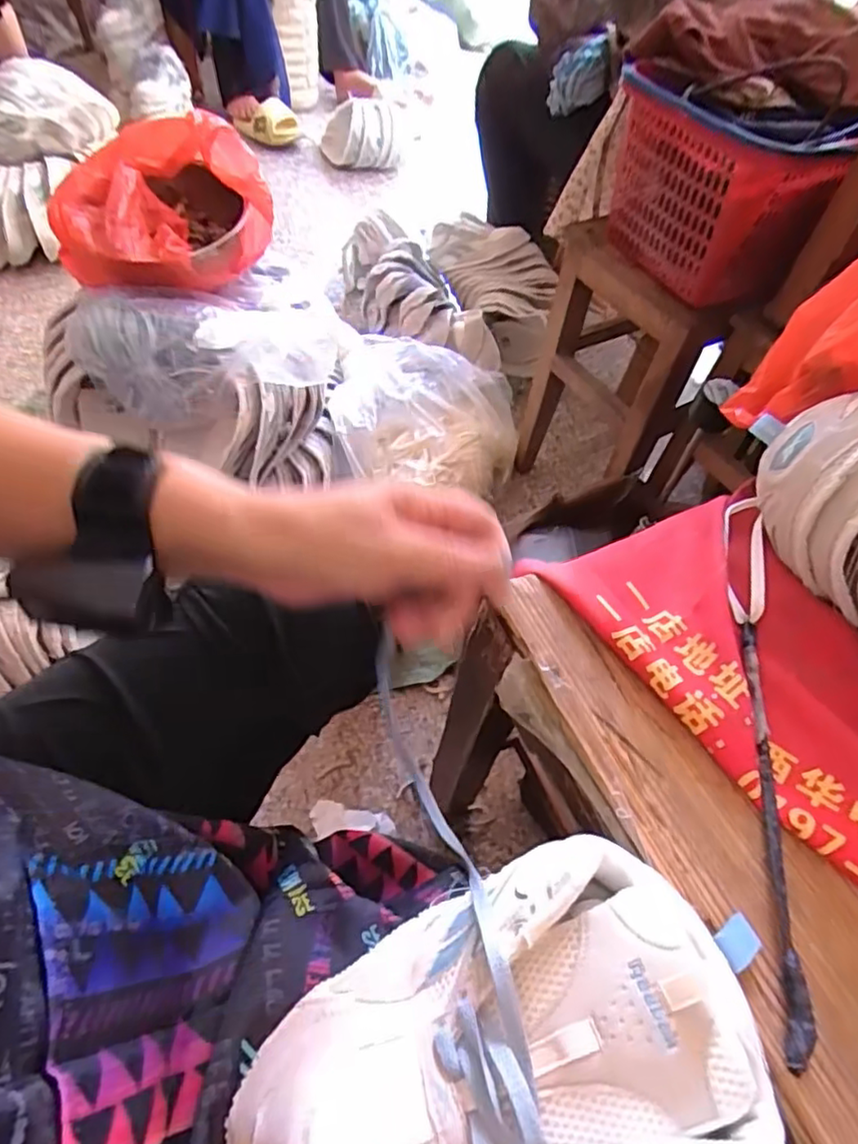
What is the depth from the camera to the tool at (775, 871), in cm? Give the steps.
Edges: (752, 624), (801, 1075)
Physical size parallel to the image plane: about 24.3 cm
Size in the image = sqrt((801 - 752)^2 + (1075 - 624)^2) = 454 px
Focal length: about 630 px
Depth = focal length * physical size / size in the image = 630 * 24.3 / 454 = 33.7 cm
